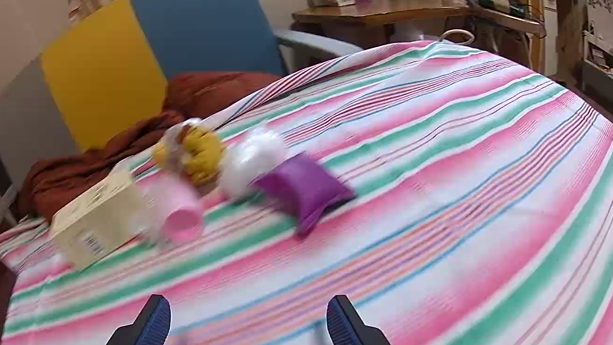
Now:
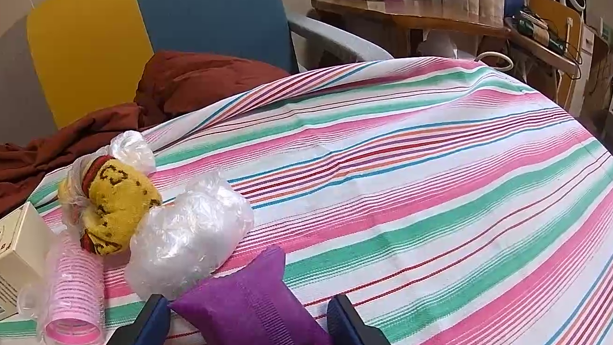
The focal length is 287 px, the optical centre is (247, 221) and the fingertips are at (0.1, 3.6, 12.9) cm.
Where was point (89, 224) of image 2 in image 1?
[186, 161]
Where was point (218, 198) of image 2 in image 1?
[268, 133]
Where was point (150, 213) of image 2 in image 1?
[228, 148]
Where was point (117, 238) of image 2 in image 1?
[207, 165]
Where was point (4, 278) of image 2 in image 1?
[110, 216]
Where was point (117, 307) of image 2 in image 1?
[208, 215]
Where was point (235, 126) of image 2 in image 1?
[259, 112]
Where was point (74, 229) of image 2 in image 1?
[173, 169]
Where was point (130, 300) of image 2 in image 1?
[216, 207]
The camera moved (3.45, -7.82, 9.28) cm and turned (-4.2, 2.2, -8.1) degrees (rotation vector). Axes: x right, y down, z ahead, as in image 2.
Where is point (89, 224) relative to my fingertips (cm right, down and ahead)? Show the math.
Same point in image 1: (186, 161)
Lens distortion: too large to triangulate
Depth ≈ 13.9 cm
Right of the camera ≈ -8.6 cm
Down from the camera ≈ 0.2 cm
Offset = (right, down, depth) - fingertips = (-8.6, 0.2, 13.9) - (0.1, 3.6, 12.9) = (-8.7, -3.4, 1.0) cm
Would closing now pinch that exact spot? no
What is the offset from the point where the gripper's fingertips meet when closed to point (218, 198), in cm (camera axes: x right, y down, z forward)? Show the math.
Same point in image 1: (268, 133)
Lens distortion: small
With the camera's turn undone = (268, 133) rotated by (4.2, -2.2, 8.1) degrees = (271, 113)
Shift in y = 113 - 198 = -85 px
Pixels from centre = 113 - 221 = -108 px
Depth = (focal length × move down - pixels from centre × move ahead) / shift = (287 × (-7.82) - (-108) × 9.28) / (-85) = (-2244.34 - (-1002.24)) / (-85) = -1242.1 / (-85) = 14.6 cm
Right of the camera = (x - centre x) × depth / focal length = (218 - 247) × 14.6 / 287 = -1.5 cm
Down from the camera = (y - centre y) × depth / focal length = (198 - 221) × 14.6 / 287 = -1.2 cm
Offset = (right, down, depth) - fingertips = (-1.5, -1.2, 14.6) - (0.1, 3.6, 12.9) = (-1.6, -4.8, 1.7) cm
Would closing now pinch that exact spot? no
